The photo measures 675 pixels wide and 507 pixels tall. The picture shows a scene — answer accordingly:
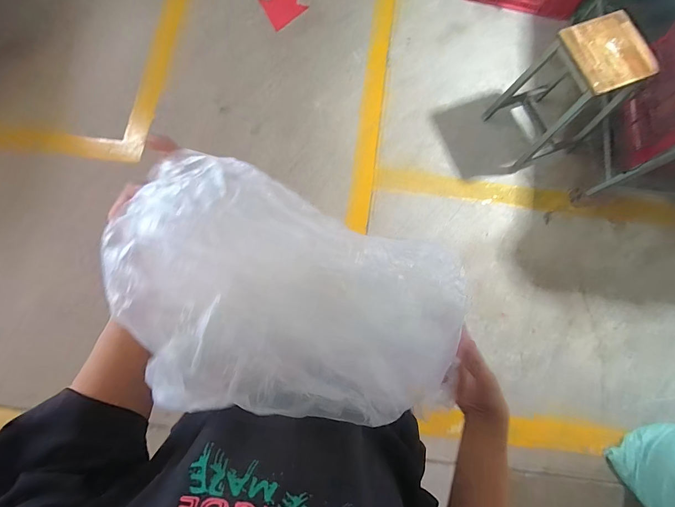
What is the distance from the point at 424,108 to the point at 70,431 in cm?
171.1

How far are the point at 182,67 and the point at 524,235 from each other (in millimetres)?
1942

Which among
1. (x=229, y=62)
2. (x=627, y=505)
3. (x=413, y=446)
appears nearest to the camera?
(x=413, y=446)

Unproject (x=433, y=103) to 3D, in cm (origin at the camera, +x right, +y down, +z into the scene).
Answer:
(48.0, -75.0, 159.0)

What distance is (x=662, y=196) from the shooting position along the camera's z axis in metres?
1.354

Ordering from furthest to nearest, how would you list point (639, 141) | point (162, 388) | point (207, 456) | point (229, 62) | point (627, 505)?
point (229, 62), point (639, 141), point (627, 505), point (207, 456), point (162, 388)

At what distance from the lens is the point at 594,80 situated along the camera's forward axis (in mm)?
1046

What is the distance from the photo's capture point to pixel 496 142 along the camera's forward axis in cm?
155.9

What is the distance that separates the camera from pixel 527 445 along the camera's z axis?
4.409 feet

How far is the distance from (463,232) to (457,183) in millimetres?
257

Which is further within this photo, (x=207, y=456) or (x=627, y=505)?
(x=627, y=505)

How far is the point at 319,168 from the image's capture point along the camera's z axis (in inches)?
61.39

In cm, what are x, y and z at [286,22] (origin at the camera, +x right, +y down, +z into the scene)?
(-28.1, -127.8, 179.1)

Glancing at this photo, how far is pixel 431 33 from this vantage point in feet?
5.884

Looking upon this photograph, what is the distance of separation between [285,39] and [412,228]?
1252mm

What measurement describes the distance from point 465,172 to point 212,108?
134.8 cm

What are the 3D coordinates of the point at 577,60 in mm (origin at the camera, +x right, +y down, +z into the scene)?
(815, -655, 1069)

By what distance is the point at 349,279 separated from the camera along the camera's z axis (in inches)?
10.99

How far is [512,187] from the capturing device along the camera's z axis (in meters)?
1.550

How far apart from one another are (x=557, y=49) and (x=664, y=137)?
0.639 m

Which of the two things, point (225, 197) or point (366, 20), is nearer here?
point (225, 197)

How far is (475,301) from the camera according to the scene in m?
1.437

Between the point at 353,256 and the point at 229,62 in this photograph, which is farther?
the point at 229,62
